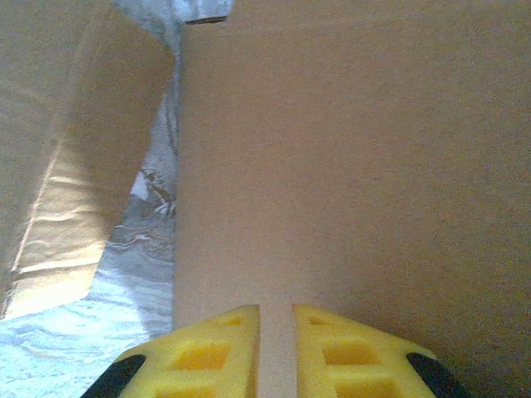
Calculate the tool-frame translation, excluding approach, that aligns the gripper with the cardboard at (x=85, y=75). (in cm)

left: 9.3, up: 5.9

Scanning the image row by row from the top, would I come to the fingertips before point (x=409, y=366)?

yes

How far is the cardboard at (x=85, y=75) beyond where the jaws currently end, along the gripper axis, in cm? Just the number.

10.0

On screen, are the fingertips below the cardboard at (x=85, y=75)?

yes

